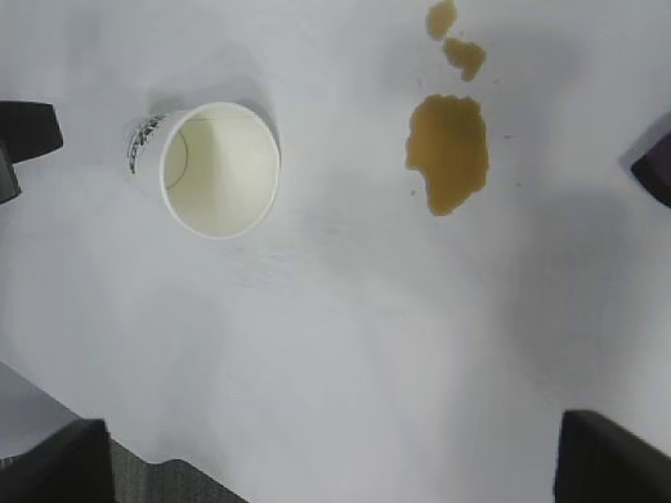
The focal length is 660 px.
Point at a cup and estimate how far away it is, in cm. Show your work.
Position in the image: (205, 161)
Edge pixels: (141, 188), (280, 157)
Apparent size = √((280 - 141)² + (188 - 157)²) = 142 px
Real size ≈ 9.4 cm
Distance = focal length × real size / apparent size = 660 × 9.4 / 142 = 43.7 cm
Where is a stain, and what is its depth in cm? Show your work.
Position in the image: (448, 129)
Edge pixels: (447, 97), (447, 214)
Apparent size = 214 - 97 = 117 px
Real size ≈ 6.2 cm
Distance = focal length × real size / apparent size = 660 × 6.2 / 117 = 35.0 cm
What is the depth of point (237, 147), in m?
0.461
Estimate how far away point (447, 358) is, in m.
0.359
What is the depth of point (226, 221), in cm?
46.1
